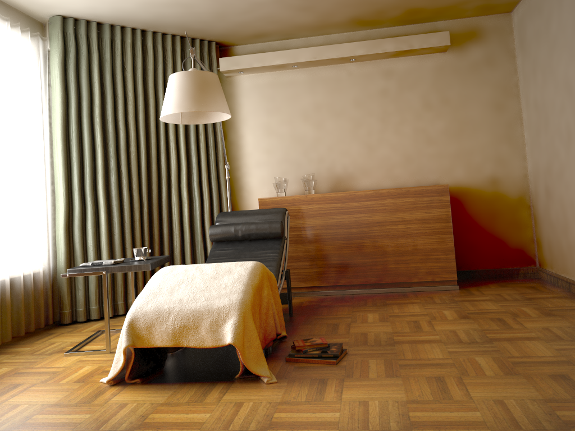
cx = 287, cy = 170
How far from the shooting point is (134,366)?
249 cm

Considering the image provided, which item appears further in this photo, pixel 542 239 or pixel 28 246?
pixel 542 239

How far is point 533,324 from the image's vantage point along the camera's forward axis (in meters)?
2.99

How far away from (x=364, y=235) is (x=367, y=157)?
841 mm

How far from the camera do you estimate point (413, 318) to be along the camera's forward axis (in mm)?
3330

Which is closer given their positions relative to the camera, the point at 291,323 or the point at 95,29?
the point at 291,323

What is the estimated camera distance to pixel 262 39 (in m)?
4.93

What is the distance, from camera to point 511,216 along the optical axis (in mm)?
4574

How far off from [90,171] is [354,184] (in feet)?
7.81

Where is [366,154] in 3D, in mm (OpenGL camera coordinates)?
(771, 163, -4811)

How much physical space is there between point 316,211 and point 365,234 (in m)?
0.47

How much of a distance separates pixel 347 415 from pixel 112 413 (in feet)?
3.23

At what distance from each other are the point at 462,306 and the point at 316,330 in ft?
3.73

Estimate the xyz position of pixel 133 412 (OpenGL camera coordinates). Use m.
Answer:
(-0.64, -1.01, -2.07)

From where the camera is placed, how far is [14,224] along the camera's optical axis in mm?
3507

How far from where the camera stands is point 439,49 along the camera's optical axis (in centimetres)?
463

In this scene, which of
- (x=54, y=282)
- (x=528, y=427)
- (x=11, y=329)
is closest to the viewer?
(x=528, y=427)

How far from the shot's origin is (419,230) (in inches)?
168

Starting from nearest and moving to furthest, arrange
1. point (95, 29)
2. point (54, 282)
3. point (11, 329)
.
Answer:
point (11, 329), point (54, 282), point (95, 29)

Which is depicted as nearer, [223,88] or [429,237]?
[429,237]

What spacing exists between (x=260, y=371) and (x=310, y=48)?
3203 mm

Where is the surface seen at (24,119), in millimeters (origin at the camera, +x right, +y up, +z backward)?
(-1943, 382, -3672)

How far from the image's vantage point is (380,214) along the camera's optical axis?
14.2ft
